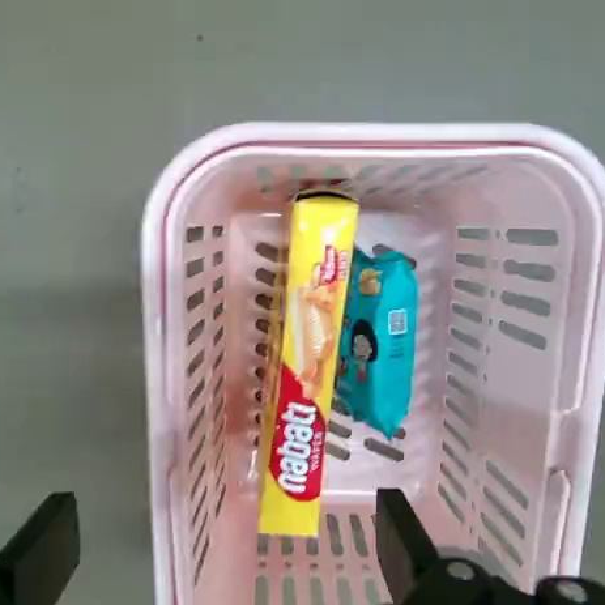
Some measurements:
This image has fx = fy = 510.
<question>So which is further, the teal packet at (375, 371) or the pink basket at (506, 212)?</question>
<answer>The more distant is the teal packet.</answer>
<question>what's the real distance the snack at (299, 395) to the teal packet at (375, 371)</question>
<answer>Looks like 0.068 metres.</answer>
<question>What is the longest dimension of the snack at (299, 395)?</question>
<answer>0.198 metres end to end.</answer>
<question>Not the length, the width: how wide is the snack at (299, 395)?</question>
<answer>I'd put it at 0.031 metres.</answer>
<question>Say the depth of the snack at (299, 395).</question>
<answer>Close to 0.278 metres.</answer>
